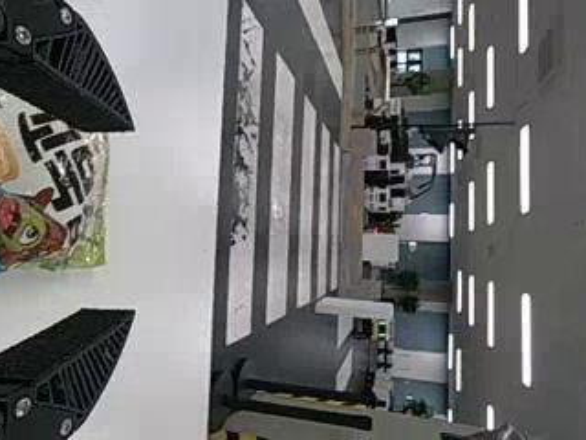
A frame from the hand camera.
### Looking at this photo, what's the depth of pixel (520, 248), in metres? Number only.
6.1

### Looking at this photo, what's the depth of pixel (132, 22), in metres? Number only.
0.4

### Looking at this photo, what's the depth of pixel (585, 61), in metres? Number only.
4.1

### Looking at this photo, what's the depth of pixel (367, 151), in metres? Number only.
6.8

